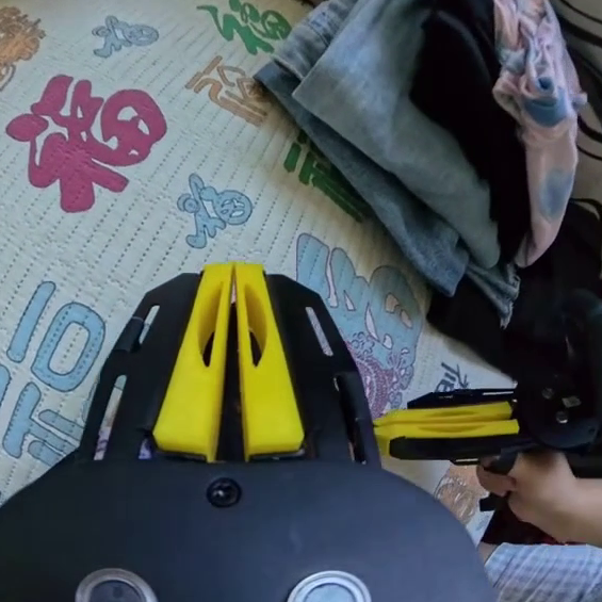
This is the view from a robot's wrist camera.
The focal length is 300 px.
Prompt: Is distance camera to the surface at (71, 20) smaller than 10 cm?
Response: No.

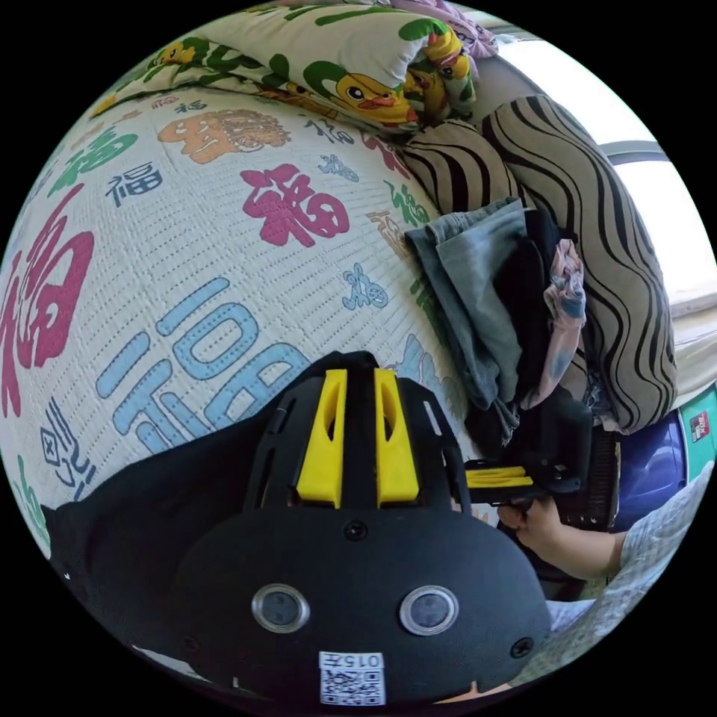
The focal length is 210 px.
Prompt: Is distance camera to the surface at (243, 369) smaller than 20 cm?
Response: Yes.

